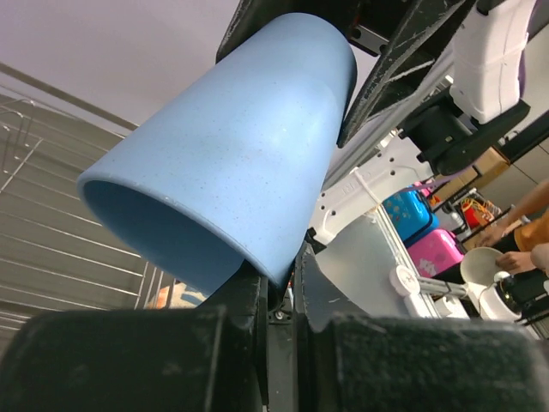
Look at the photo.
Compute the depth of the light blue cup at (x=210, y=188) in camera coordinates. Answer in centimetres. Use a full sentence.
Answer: The light blue cup at (x=210, y=188) lies at roughly 9.4 centimetres from the camera.
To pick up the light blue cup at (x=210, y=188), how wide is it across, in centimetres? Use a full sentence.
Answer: The true width of the light blue cup at (x=210, y=188) is 7.0 centimetres.
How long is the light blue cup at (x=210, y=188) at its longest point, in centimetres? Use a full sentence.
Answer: In the real world, the longest dimension of the light blue cup at (x=210, y=188) is about 12.2 centimetres.
